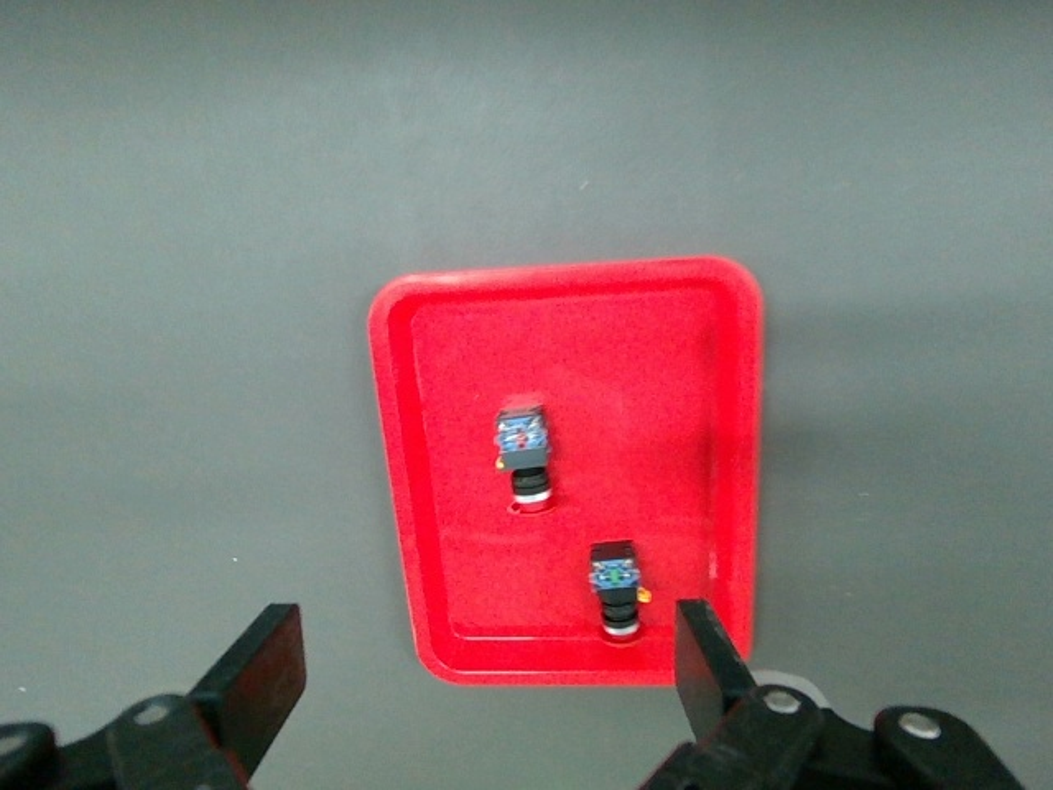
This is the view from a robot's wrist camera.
Test: the red tray at (637, 353) width greater than 43cm? Reply YES or NO.
Answer: NO
What's the z-distance of the red tray at (637, 353) from the camera?
Answer: 45cm
